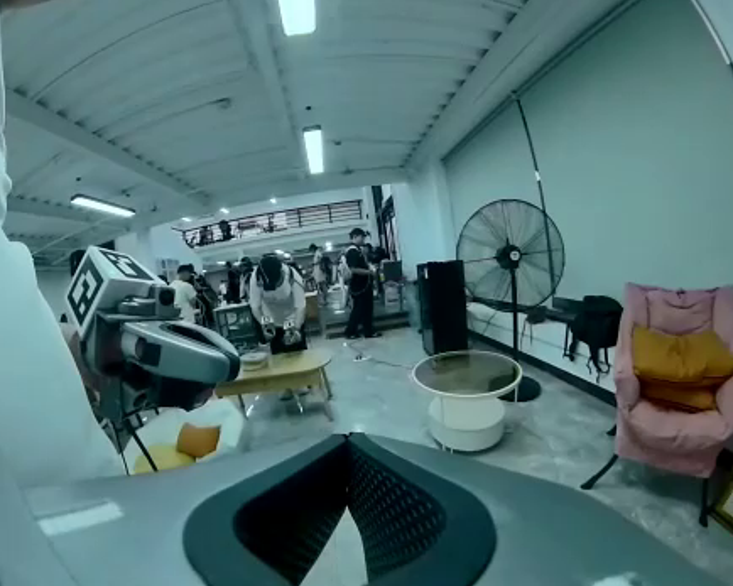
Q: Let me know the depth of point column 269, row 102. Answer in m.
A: About 2.13 m
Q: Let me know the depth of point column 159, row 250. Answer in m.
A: About 4.25 m
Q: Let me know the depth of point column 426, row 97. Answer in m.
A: About 2.52 m
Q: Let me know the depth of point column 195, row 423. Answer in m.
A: About 1.21 m
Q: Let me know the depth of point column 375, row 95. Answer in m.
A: About 2.39 m
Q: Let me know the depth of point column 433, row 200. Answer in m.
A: About 3.88 m
